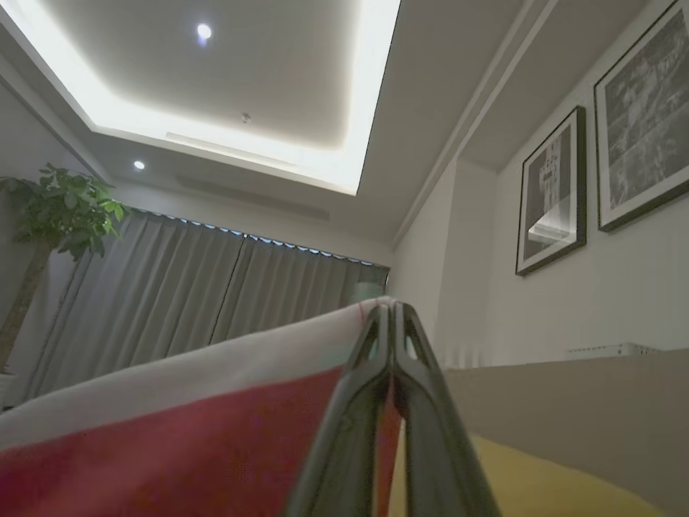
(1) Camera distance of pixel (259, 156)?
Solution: about 3.20 m
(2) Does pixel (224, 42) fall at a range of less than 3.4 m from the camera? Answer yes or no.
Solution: yes
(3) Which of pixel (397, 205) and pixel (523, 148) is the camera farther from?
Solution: pixel (397, 205)
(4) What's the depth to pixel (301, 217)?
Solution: about 3.88 m
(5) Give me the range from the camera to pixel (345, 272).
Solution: about 3.86 m
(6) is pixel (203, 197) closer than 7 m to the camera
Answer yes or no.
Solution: yes
